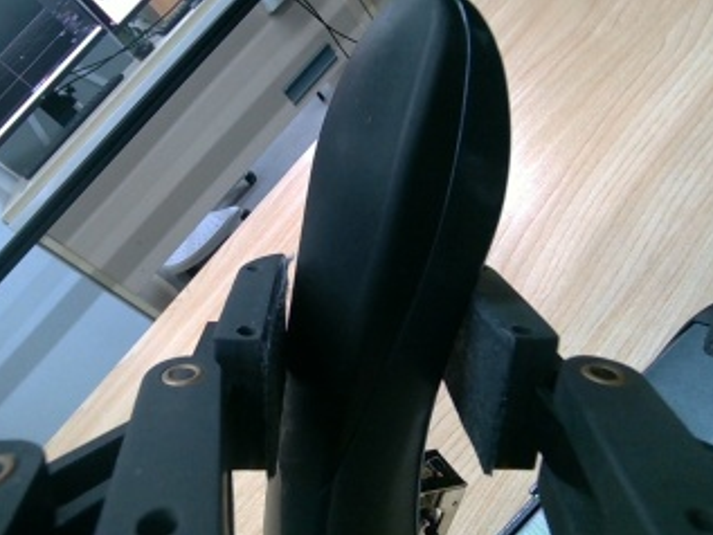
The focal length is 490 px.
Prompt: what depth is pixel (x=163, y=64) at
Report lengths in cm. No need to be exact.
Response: 124 cm

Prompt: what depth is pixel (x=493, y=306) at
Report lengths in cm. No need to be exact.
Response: 8 cm

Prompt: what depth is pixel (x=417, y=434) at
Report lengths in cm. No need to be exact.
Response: 9 cm

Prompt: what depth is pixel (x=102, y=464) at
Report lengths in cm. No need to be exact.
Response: 6 cm

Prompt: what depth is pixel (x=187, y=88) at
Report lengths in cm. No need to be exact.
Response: 141 cm

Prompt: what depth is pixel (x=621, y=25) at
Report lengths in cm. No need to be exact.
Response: 37 cm

